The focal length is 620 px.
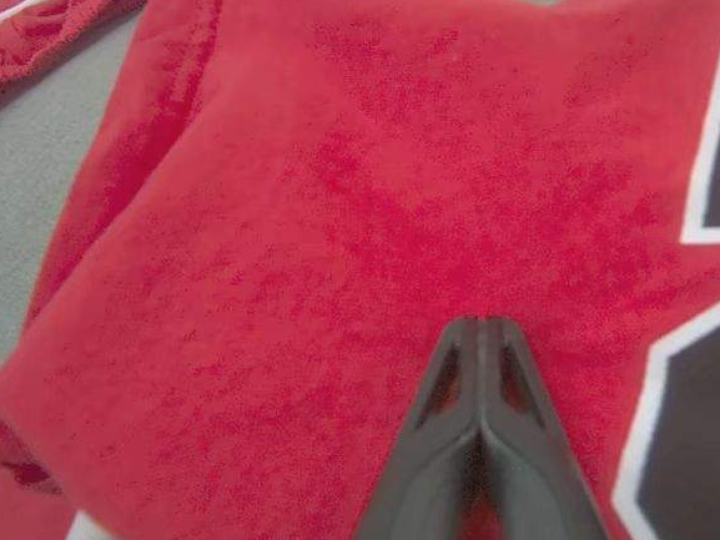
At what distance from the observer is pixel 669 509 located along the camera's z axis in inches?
2.71

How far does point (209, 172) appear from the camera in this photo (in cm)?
12.7

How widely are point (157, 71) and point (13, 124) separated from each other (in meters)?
0.207

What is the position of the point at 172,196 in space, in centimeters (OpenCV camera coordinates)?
(-3.4, -1.4, 12.6)

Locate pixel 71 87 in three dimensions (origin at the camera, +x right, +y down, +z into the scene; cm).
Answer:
(-13.1, -8.5, 31.7)

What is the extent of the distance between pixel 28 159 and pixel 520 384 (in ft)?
0.869

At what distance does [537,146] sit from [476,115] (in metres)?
0.014

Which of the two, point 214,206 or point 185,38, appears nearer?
point 214,206

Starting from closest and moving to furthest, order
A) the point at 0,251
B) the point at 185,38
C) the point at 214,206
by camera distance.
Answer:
the point at 214,206, the point at 185,38, the point at 0,251

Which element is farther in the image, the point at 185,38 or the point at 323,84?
the point at 185,38

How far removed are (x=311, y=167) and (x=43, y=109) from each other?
243 millimetres

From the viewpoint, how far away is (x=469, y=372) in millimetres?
83

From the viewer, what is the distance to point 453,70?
12.0cm

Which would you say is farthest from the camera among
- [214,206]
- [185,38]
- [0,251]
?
[0,251]

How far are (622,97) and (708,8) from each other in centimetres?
2.1

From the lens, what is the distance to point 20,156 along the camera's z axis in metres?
0.293

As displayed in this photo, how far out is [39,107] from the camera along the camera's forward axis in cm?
32.0

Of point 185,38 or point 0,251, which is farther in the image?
point 0,251

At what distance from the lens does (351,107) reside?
0.417ft

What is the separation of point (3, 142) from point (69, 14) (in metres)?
0.085

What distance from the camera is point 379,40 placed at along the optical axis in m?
0.130

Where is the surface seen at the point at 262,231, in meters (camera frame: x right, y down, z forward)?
(-0.017, -0.007, 0.120)

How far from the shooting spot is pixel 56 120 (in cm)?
29.8
